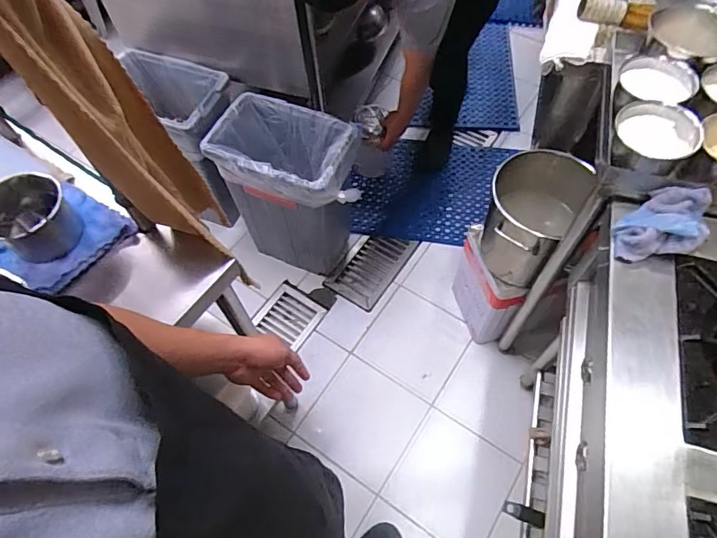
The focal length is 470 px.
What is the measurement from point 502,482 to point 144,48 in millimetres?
1673

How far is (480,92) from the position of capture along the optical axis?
7.071ft

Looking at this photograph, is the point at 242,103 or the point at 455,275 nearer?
the point at 242,103

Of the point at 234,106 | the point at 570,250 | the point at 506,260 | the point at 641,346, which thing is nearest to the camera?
the point at 641,346

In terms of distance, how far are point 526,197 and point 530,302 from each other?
28.1cm

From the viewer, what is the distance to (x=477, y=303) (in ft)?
5.187

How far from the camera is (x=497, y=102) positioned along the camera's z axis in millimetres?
2137

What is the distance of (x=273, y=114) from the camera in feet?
4.545

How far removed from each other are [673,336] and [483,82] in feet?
5.791

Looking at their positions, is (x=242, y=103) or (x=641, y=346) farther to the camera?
(x=242, y=103)

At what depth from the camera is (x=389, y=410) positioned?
1.481 m

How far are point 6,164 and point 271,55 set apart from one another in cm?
73.7

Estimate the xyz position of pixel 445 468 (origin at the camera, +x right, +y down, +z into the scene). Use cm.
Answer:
(25.4, 58.2, 138.6)

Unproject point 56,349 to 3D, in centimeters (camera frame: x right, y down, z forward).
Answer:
(-16.2, 4.3, 25.5)

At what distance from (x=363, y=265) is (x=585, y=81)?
91.7cm

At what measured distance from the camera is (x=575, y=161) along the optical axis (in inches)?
45.20

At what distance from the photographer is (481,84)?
2.179 meters

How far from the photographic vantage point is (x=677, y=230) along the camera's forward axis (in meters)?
0.726

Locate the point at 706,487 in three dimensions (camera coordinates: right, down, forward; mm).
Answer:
(437, 275, 596)

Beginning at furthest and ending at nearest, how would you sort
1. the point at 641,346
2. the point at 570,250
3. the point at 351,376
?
the point at 351,376, the point at 570,250, the point at 641,346

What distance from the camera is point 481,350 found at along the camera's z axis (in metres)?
1.560

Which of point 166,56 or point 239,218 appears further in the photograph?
point 239,218

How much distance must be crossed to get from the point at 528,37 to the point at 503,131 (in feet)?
2.068
